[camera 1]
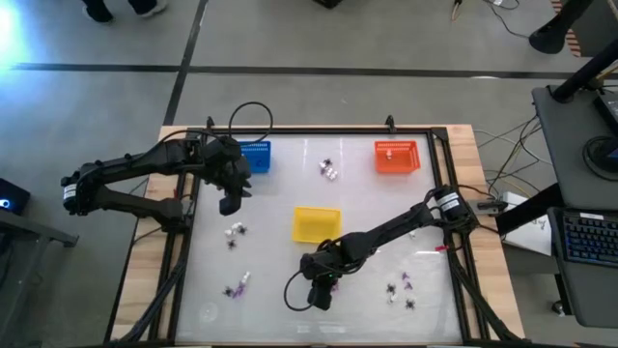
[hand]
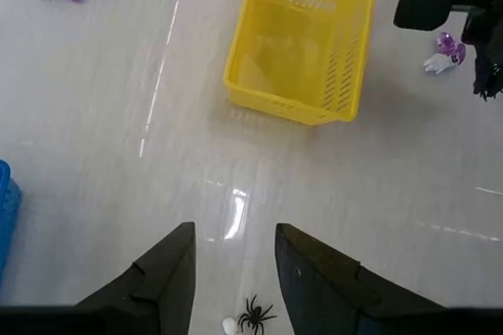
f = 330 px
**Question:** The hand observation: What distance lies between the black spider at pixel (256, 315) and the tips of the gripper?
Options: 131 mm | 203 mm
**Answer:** 203 mm

